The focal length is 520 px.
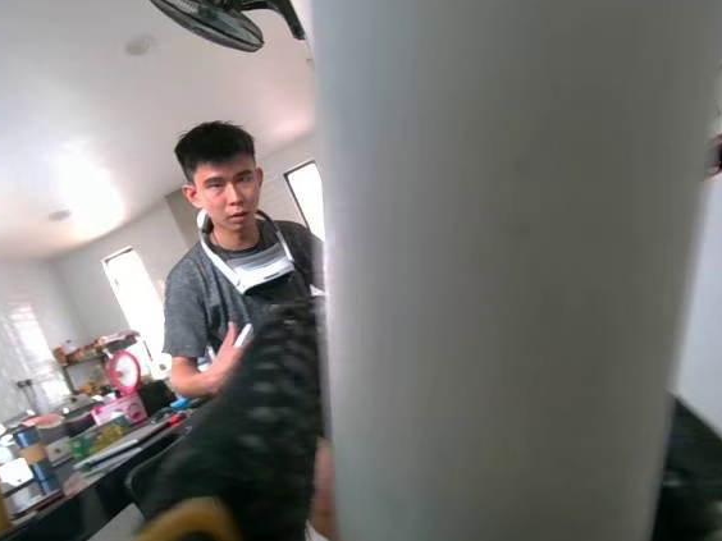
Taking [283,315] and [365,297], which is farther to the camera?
[283,315]

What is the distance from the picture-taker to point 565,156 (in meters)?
0.047

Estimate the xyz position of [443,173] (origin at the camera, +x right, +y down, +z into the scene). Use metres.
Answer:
(0.008, -0.009, 0.050)

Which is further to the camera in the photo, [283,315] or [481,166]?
[283,315]

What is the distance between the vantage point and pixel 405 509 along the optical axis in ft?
0.183

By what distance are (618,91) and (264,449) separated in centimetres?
5.3

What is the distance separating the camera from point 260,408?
6.3 centimetres

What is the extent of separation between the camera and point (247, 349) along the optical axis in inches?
2.93

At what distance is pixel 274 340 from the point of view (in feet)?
0.239

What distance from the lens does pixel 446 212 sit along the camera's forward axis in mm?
51

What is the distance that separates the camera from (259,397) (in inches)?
2.55

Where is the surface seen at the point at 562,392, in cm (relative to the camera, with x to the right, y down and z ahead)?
(2.1, 1.3, 5.3)

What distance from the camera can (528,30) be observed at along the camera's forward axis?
0.045 metres

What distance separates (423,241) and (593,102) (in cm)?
2.0

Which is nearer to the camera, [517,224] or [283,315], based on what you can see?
[517,224]
